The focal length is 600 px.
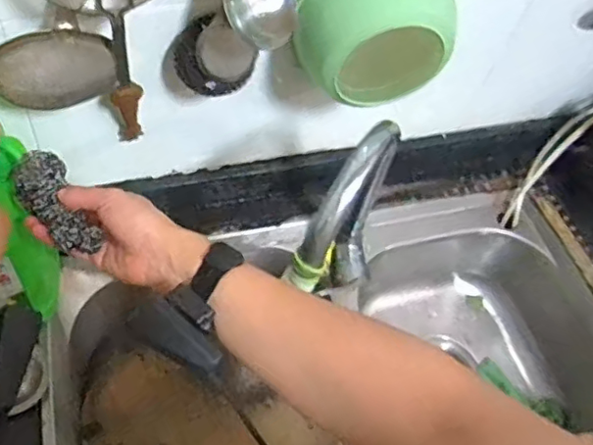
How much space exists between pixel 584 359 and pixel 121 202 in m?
0.714

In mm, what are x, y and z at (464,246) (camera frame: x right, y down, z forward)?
(256, 30, 987)

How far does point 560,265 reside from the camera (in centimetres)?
92.0

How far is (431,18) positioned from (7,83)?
0.405m

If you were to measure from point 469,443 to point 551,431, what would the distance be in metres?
0.044

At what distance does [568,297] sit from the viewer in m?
0.909

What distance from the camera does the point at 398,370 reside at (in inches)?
15.71

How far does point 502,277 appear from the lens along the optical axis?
3.204 feet

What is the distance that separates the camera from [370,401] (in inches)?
15.87

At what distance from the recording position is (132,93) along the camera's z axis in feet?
1.997

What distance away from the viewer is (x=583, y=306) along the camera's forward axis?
898 millimetres

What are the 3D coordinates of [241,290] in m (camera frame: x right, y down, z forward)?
(-0.044, 0.048, 0.451)

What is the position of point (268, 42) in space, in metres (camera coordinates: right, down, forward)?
(-0.027, -0.162, 0.515)

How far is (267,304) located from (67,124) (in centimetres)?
39.4

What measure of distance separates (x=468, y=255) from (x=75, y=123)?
2.078 ft

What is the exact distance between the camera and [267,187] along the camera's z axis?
0.841 meters

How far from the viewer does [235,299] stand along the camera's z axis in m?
0.448
